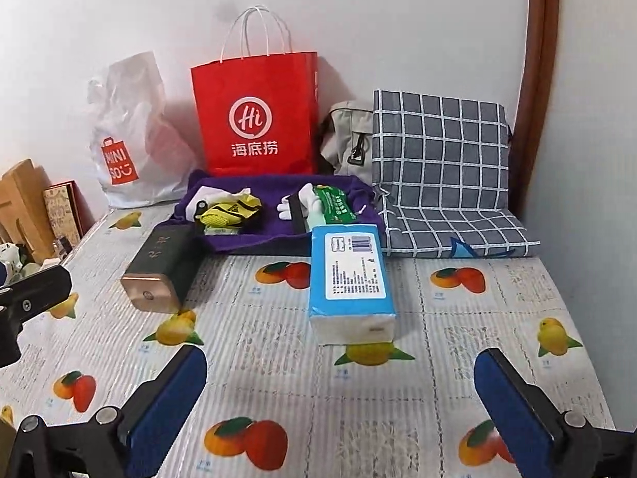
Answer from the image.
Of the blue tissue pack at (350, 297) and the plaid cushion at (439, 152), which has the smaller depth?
Looks like the blue tissue pack.
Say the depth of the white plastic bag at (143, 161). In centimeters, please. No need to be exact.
51 cm.
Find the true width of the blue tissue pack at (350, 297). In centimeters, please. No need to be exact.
roughly 9 cm
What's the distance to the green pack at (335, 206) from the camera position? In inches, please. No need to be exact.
Somewhere near 20 in.
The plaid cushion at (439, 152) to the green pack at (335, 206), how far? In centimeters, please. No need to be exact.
roughly 21 cm
